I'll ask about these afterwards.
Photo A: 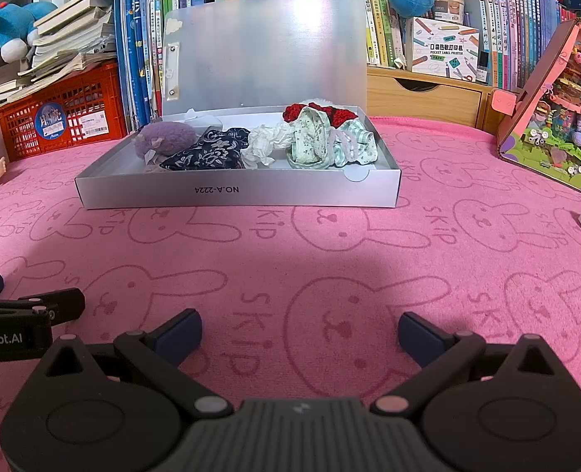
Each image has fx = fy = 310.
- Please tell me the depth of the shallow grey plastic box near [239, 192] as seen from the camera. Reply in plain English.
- Somewhere near 0.249 m.
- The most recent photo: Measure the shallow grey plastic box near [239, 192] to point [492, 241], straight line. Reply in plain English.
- Looks like 0.210 m.
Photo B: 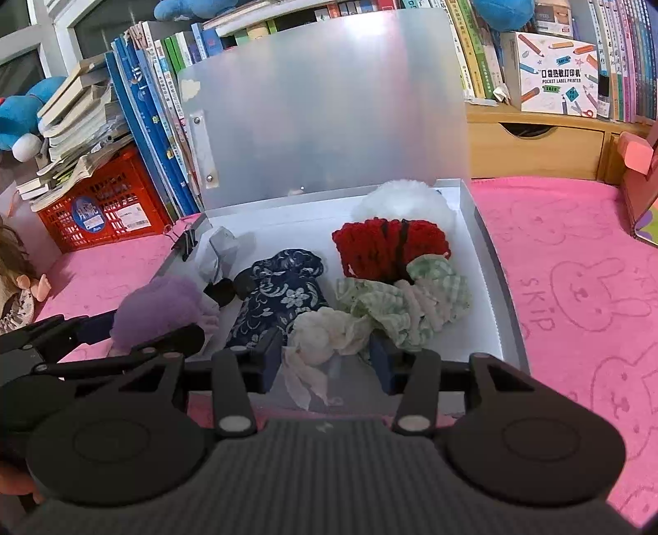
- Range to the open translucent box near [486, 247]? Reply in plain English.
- About 0.216 m from the camera.
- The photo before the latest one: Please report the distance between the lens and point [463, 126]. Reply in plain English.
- It's 0.423 m away.
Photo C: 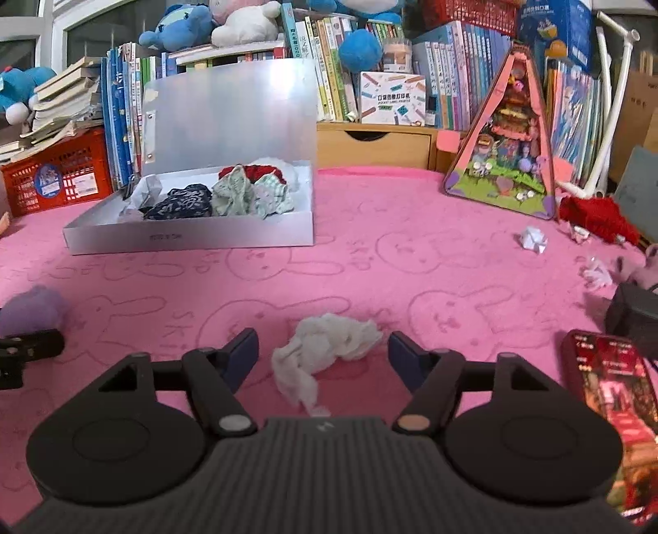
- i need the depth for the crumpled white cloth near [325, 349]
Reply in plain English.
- 0.152 m, roughly.
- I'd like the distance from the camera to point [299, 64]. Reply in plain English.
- That's 0.433 m.
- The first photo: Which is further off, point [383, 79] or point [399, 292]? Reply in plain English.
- It would be point [383, 79].
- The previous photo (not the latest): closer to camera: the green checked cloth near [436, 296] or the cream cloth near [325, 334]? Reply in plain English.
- The cream cloth is closer to the camera.
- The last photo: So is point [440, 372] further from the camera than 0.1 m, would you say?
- no
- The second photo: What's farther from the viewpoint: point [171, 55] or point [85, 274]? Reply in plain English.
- Point [85, 274], it's more distant.
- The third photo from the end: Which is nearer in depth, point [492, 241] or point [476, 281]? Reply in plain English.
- I'd say point [476, 281].
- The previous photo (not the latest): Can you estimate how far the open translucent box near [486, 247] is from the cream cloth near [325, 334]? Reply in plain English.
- Straight line: 0.151 m.
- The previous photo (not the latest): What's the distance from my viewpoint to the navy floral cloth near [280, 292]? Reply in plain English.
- 0.214 m or so.
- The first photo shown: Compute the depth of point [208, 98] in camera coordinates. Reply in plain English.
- 0.431 m, roughly.
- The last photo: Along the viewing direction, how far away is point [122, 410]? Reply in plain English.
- That's 0.051 m.
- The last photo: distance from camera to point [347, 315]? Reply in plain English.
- That's 0.207 m.
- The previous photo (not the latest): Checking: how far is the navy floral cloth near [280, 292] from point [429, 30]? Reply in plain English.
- About 0.286 m, straight-line.
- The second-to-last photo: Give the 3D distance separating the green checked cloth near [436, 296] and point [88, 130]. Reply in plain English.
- ~0.475 m
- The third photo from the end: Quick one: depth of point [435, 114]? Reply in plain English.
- The depth is 0.439 m.
